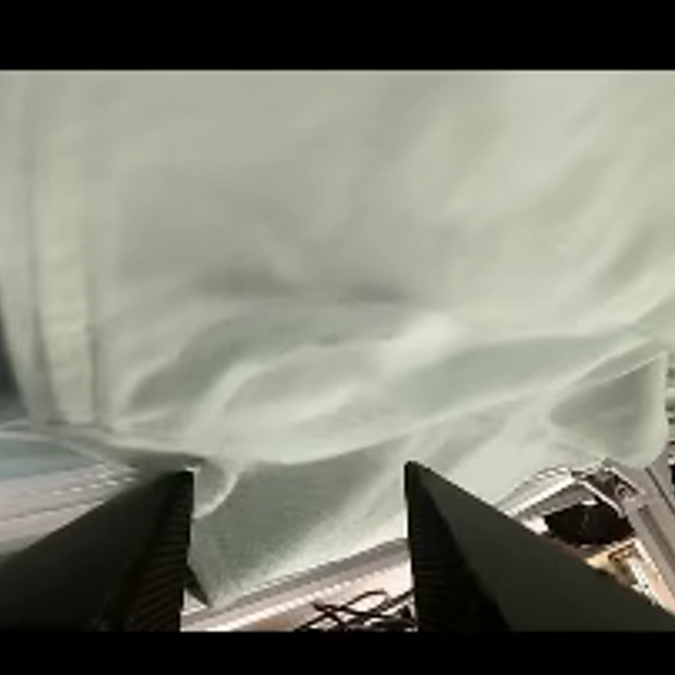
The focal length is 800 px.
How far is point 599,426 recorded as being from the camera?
283mm

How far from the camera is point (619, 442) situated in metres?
0.284

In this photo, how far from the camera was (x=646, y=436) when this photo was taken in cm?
28.2

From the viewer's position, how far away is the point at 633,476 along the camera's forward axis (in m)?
0.468

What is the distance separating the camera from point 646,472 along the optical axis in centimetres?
47.9

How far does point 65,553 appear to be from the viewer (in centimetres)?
8.2

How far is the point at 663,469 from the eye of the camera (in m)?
0.487

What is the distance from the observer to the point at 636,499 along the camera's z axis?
18.45 inches
